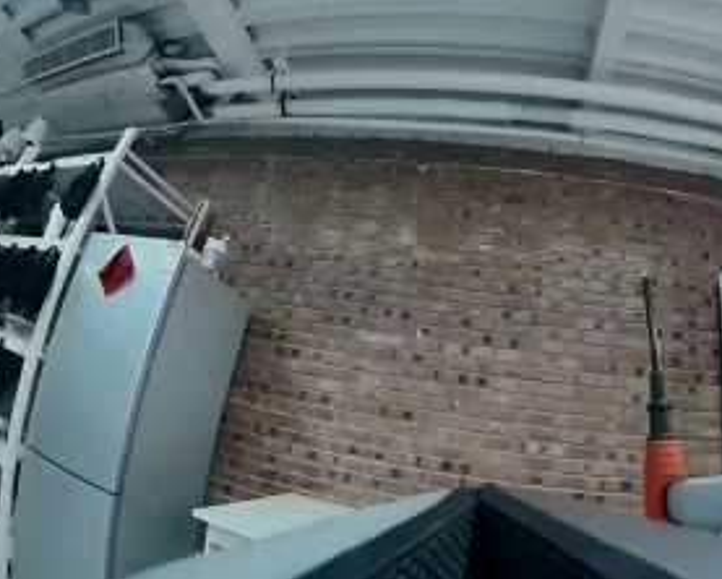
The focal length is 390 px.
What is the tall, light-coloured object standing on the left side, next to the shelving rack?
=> It looks like a refrigerator with two doors.
The surface at (x=306, y=142) — depth in feet? A rough figure will do. Write numbers in words.
=> Seven feet.
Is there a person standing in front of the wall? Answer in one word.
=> No
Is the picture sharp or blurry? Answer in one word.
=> Blurry
Depth estimate for the surface at (x=642, y=222), please. Use feet. A rough figure will do. Write numbers in words.
=> Five feet.
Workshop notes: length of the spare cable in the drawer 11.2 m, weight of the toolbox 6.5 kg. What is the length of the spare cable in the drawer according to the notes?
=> The spare cable in the drawer is 11.2 m long.
Tell me the distance from the camera to the surface at (x=538, y=45). Use feet. A rough figure will do. Write numbers in words.
=> Five feet.
